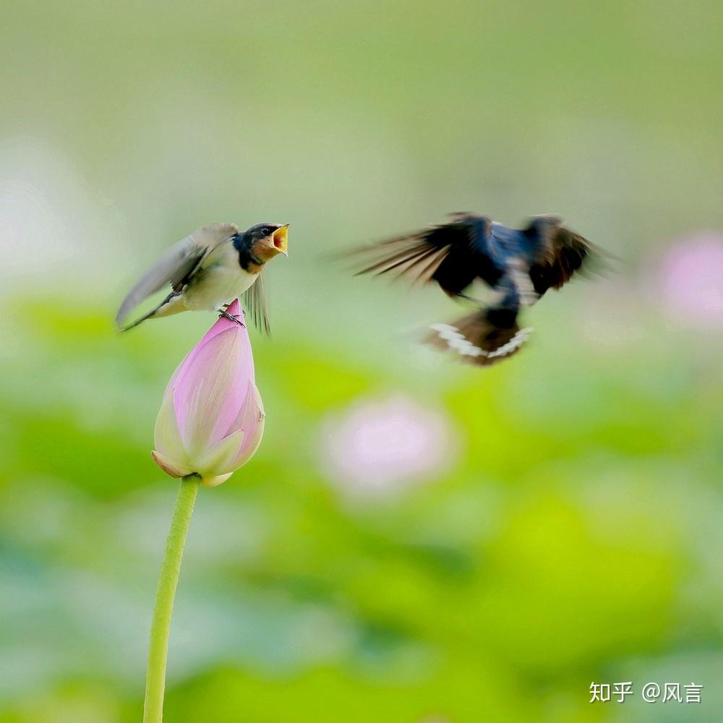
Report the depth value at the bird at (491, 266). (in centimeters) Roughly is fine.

113cm

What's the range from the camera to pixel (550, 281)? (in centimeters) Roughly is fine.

117cm

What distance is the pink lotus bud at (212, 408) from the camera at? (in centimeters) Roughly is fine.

110cm

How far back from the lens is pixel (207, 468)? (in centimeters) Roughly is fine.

107cm

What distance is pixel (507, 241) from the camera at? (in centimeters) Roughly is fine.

114cm

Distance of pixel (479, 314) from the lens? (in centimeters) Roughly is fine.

114cm

